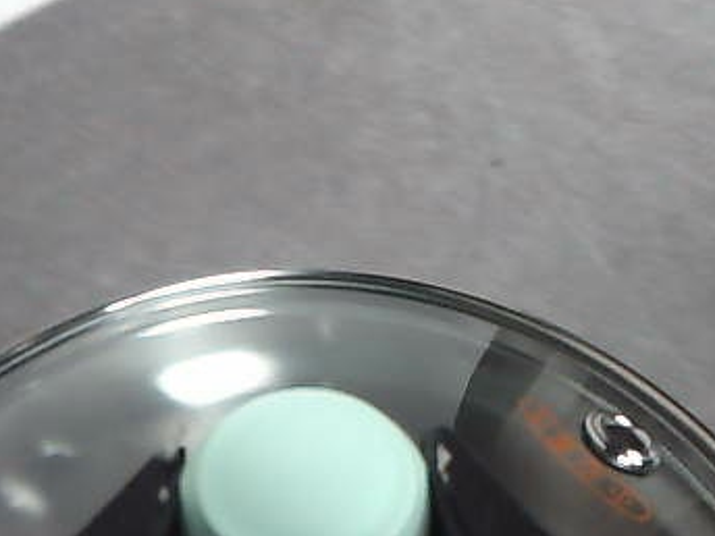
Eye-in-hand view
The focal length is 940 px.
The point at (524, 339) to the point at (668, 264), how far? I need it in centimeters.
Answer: 24 cm
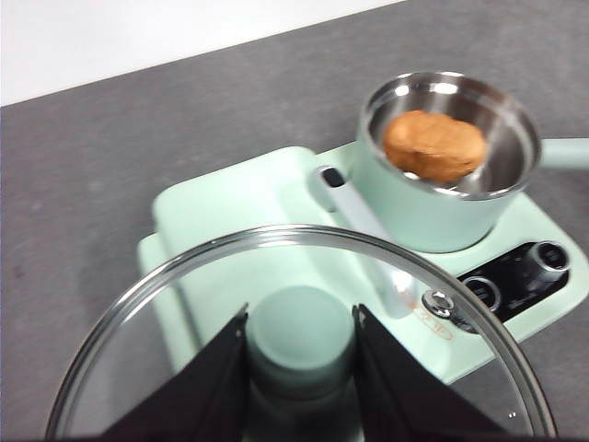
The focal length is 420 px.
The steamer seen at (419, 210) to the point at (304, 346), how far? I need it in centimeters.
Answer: 27 cm
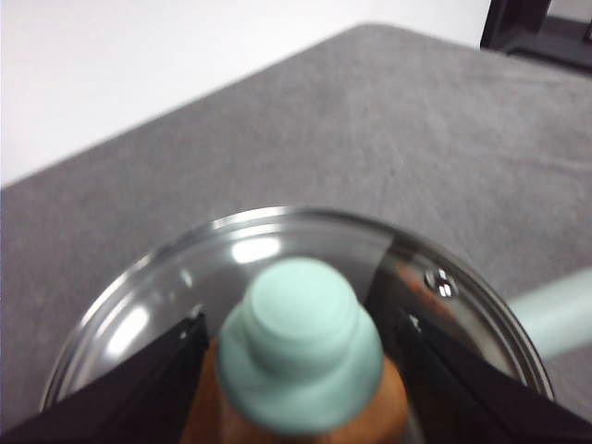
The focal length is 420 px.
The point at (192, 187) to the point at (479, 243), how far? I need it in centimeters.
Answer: 28 cm
